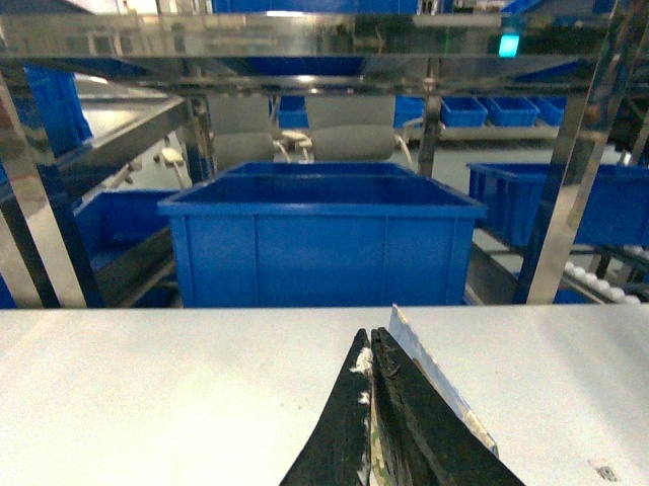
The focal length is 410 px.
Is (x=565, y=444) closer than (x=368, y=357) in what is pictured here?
No

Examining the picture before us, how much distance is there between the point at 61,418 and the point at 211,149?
0.917 meters

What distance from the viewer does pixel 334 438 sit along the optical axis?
65mm

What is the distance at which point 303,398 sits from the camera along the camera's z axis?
42.1 cm

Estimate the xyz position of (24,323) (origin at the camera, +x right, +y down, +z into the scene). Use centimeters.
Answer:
(-39.7, 9.2, 52.2)

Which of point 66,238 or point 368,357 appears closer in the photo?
point 368,357

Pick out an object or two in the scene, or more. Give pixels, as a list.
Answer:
- bag (438, 377)

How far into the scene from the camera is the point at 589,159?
459 mm

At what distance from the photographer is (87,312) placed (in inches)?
21.43

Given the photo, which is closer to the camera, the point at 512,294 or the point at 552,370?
the point at 552,370

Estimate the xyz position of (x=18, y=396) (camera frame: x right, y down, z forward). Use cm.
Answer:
(-32.7, 15.1, 42.2)

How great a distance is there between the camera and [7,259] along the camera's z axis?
20.97 inches

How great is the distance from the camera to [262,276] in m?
0.613

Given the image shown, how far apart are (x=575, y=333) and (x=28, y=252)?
712 mm

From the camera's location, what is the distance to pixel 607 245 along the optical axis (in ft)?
3.384

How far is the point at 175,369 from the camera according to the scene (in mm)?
459

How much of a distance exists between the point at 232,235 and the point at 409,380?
0.538m

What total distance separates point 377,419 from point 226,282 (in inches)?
21.71
